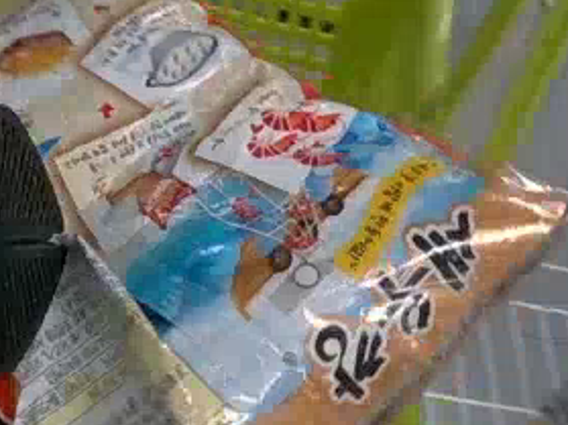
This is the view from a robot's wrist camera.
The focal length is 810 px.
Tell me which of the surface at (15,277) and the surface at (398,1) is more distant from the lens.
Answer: the surface at (398,1)
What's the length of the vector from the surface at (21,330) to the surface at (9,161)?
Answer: 34 mm
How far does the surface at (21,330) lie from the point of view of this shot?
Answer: 162 mm
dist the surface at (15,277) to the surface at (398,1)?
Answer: 263 mm
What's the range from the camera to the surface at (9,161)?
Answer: 161 mm
